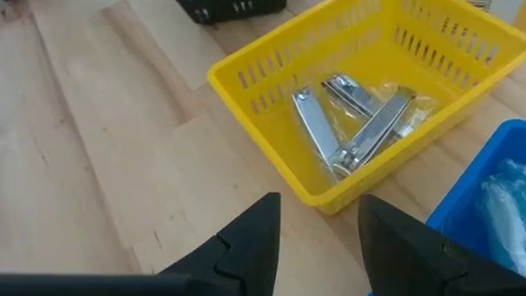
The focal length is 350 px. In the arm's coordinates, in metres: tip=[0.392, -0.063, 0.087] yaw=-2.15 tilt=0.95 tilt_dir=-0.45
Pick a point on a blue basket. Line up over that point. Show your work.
Blue basket: at (522, 142)
Where the gripper would land: (343, 278)
Gap right in the image ≈ 0.088 m
Gap up in the image ≈ 0.046 m
Image right, in the arm's axes = (cos(yaw), sin(yaw)) = (cos(-2.15), sin(-2.15)) = (-0.547, -0.837)
Image up, in the arm's axes = (-sin(yaw), cos(yaw)) = (0.837, -0.547)
Move = gap right · image right + gap up · image up = 0.088 · (-0.547, -0.837) + 0.046 · (0.837, -0.547) = (-0.010, -0.099) m
Goal = tip + move = (0.392, -0.063) + (-0.010, -0.099) = (0.382, -0.162) m
Length of the move = √((-0.010)² + (-0.099)²) = 0.100 m
Already lined up (within 0.02 m)? 0.100 ≥ 0.02, so no
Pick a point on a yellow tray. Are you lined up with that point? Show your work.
Yellow tray: at (395, 31)
Where the gripper would land: (343, 278)
Gap right in the image ≈ 0.053 m
Gap up in the image ≈ 0.173 m
Image right, in the arm's axes = (cos(yaw), sin(yaw)) = (cos(-2.15), sin(-2.15)) = (-0.547, -0.837)
Image up, in the arm's axes = (-sin(yaw), cos(yaw)) = (0.837, -0.547)
Move = gap right · image right + gap up · image up = 0.053 · (-0.547, -0.837) + 0.173 · (0.837, -0.547) = (0.116, -0.139) m
Goal = tip + move = (0.392, -0.063) + (0.116, -0.139) = (0.508, -0.202) m
Length of the move = √(0.116² + (-0.139)²) = 0.181 m
Lined up (within 0.02 m)? 0.181 ≥ 0.02, so no
